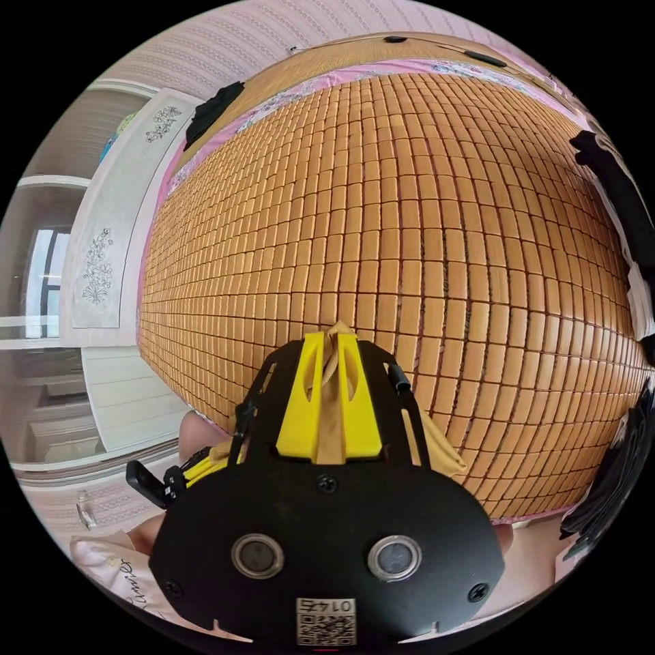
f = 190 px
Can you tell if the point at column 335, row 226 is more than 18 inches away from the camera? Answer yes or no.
No.
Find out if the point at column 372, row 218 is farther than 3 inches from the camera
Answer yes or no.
Yes.
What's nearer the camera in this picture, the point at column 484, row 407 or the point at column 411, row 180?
The point at column 484, row 407.
